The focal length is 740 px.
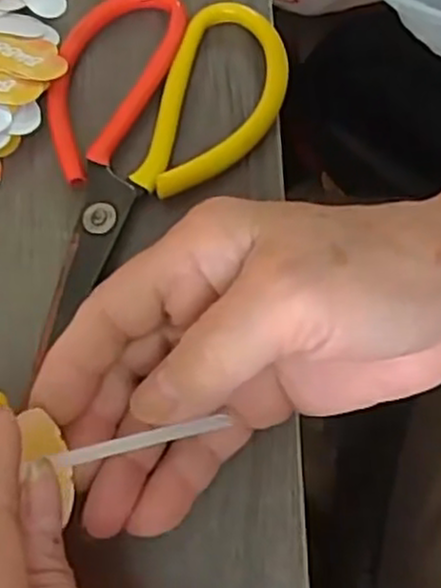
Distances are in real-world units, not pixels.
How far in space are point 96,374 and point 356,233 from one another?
0.086 metres

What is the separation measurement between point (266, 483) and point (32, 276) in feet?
0.343

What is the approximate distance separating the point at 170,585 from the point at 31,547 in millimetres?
69

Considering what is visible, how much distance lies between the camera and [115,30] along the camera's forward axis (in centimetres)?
29.9

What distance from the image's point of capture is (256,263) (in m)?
0.198

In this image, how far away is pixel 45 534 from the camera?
18.1cm

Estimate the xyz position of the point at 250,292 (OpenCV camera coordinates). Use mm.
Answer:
(8, -1, 197)

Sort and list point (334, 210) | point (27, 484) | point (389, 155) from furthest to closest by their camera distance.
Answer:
point (389, 155), point (334, 210), point (27, 484)

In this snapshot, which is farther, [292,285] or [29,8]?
[29,8]

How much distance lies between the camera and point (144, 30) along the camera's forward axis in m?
0.302

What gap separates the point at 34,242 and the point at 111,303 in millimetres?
66

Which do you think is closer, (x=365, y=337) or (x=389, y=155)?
(x=365, y=337)

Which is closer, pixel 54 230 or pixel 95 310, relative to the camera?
pixel 95 310

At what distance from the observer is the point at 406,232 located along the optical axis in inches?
7.97

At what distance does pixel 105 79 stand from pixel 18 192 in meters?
0.061

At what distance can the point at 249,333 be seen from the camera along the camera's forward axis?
0.197 m

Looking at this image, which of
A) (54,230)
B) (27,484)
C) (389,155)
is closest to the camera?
(27,484)

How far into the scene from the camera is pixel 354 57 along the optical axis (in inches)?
22.98

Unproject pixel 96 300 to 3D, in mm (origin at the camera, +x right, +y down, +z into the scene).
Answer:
(-37, 2, 220)

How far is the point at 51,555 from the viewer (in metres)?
0.179

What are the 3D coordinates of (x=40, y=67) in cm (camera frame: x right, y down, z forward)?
(-7.1, -8.9, 27.8)

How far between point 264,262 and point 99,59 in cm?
14.7

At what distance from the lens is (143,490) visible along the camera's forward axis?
22.5cm
